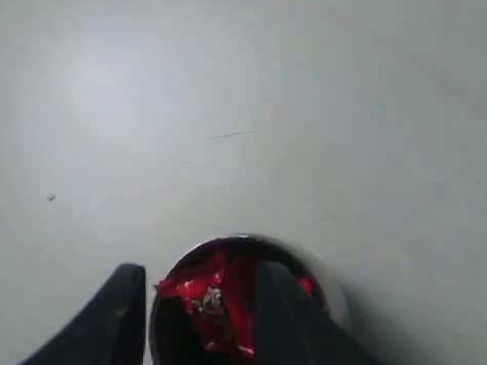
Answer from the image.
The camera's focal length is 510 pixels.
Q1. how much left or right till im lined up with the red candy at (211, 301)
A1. Right 4 millimetres

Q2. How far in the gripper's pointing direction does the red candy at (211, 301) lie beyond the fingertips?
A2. ~57 millimetres

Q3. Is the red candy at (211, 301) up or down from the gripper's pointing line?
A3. Down

